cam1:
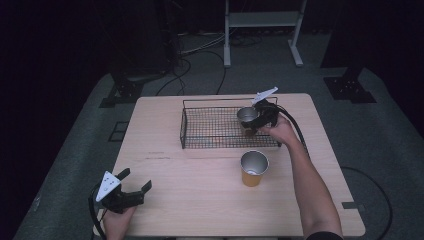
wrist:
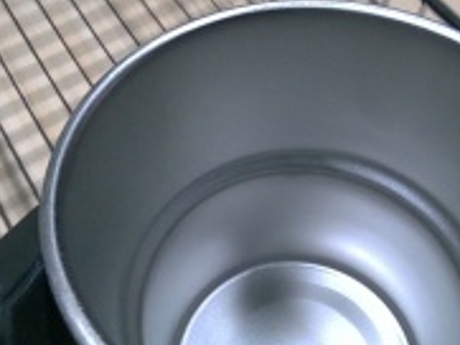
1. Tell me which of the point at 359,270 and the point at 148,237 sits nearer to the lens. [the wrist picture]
It's the point at 148,237.
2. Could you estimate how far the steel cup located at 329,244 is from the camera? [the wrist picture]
Depth: 5.1 inches.
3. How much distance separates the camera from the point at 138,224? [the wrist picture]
About 4.0 inches from the camera.
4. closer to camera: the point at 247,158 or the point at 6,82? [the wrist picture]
It's the point at 247,158.
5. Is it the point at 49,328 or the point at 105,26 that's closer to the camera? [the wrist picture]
the point at 49,328
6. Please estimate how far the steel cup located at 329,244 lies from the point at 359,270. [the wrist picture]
Approximately 0.4 inches.
